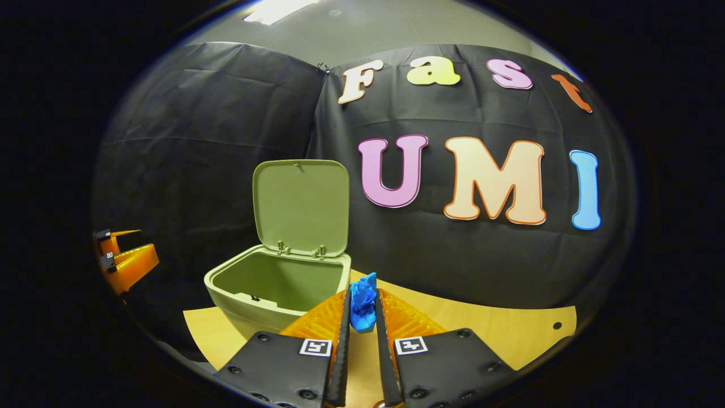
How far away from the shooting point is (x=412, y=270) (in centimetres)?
63.6

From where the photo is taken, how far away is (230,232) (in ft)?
2.462

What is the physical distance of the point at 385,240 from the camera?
701 millimetres

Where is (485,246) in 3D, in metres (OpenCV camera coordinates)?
(0.388, 0.083, 0.467)

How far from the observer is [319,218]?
0.964 ft

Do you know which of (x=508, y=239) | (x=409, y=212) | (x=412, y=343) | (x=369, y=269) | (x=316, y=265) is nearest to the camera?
(x=412, y=343)

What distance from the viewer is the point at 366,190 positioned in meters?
0.725

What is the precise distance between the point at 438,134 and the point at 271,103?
0.853 meters

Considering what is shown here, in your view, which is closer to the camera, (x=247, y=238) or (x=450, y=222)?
(x=450, y=222)

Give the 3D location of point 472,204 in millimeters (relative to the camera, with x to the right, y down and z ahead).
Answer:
(349, -61, 489)

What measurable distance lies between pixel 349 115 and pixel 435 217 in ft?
2.215

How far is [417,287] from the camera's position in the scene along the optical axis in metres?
0.623

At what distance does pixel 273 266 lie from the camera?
0.311m

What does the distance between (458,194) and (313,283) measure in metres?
0.496

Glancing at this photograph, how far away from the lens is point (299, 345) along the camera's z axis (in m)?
0.064

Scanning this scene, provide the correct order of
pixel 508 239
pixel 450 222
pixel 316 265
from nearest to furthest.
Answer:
pixel 316 265 < pixel 508 239 < pixel 450 222

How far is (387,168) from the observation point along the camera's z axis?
670 mm

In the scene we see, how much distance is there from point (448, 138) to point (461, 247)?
40.8 centimetres

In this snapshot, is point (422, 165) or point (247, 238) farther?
point (247, 238)

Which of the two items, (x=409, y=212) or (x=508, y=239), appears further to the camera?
(x=409, y=212)

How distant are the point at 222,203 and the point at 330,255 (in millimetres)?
712

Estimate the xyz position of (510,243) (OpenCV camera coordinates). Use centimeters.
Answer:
(45.1, 7.4, 41.5)

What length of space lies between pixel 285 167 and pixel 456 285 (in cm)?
61.7
